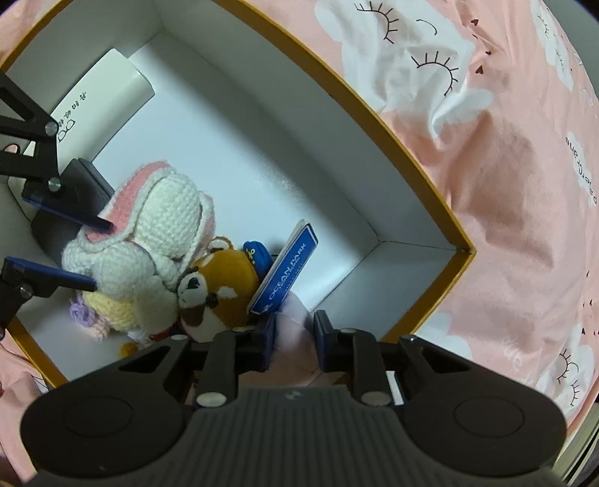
[INFO] estimated depth of the spot at pixel (361, 194): 0.20 meters
[INFO] the spot at pixel (361, 194) to the spot at pixel (420, 226) straight line: 0.06 meters
[INFO] the spot at pixel (420, 226) observed depth: 0.16 meters
[INFO] lens-to-spot at pixel (510, 394) distance: 0.05 meters
[INFO] the spot at pixel (94, 175) depth (from camera): 0.17 meters
[INFO] 3D dist the spot at pixel (510, 394) to the spot at pixel (94, 175): 0.26 meters
[INFO] camera depth of the spot at pixel (505, 312): 0.17 meters
